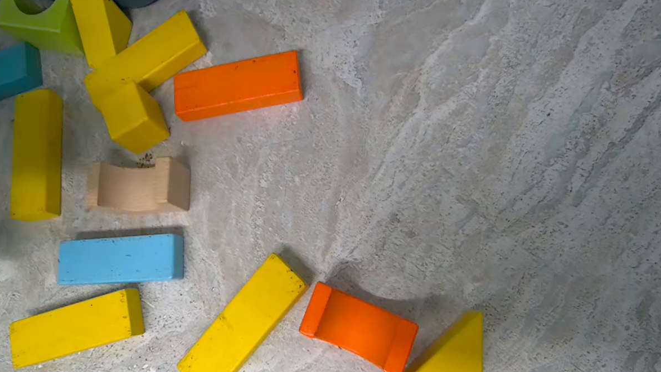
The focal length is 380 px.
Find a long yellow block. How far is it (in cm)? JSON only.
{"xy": [272, 291], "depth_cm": 23.5}
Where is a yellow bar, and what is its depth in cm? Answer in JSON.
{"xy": [38, 108], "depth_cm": 28.4}
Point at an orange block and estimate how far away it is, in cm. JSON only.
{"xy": [346, 322], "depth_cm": 22.4}
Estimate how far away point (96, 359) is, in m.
0.26
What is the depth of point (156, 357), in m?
0.26
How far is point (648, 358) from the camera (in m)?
0.21
